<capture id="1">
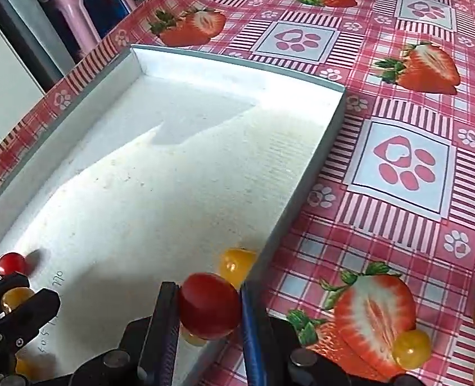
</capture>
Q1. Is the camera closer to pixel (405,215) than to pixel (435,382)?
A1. no

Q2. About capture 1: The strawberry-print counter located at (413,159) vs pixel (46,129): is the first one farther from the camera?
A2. no

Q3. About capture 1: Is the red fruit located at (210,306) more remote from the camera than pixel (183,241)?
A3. no

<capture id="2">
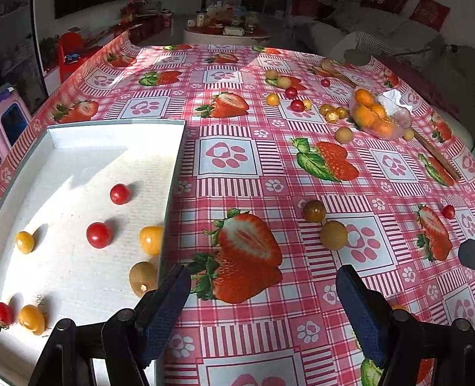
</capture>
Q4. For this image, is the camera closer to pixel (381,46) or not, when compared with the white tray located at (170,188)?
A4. no

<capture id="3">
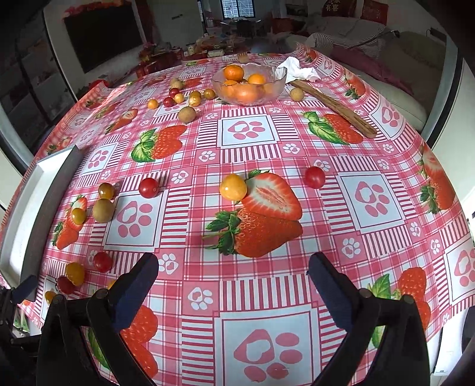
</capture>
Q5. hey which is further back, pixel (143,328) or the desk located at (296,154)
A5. the desk located at (296,154)

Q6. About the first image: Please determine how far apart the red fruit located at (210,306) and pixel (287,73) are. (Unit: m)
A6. 0.190 m

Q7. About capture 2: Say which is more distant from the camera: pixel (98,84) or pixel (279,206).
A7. pixel (98,84)

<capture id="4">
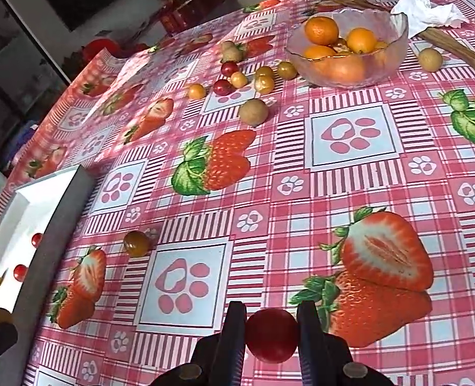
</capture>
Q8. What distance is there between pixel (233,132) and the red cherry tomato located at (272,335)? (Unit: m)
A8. 0.234 m

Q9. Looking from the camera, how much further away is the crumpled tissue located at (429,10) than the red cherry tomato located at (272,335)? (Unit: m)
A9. 0.173 m

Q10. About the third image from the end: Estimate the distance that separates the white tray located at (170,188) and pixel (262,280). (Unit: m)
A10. 0.107 m

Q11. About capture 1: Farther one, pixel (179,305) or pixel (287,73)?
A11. pixel (287,73)

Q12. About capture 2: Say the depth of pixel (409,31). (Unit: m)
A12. 1.272 m

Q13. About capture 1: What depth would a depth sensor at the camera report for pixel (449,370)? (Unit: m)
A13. 0.144 m

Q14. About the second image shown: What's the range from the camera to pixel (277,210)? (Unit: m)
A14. 0.227 m

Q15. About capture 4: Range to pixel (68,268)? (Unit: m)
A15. 0.292 m

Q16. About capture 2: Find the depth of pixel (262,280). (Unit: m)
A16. 0.179 m

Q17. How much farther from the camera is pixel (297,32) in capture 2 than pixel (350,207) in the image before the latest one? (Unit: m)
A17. 2.418 m

